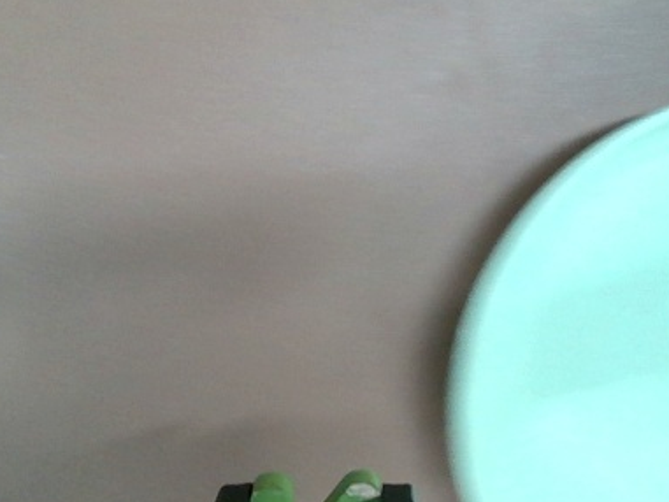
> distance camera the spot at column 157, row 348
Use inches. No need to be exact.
Around 9in.
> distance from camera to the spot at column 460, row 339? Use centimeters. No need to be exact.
Around 23cm.
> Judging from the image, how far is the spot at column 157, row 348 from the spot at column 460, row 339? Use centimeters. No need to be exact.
Around 10cm.
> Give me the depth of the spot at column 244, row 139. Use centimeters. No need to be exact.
Around 22cm.
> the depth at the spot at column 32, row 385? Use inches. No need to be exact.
Around 9in.
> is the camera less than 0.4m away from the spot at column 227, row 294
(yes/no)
Yes.
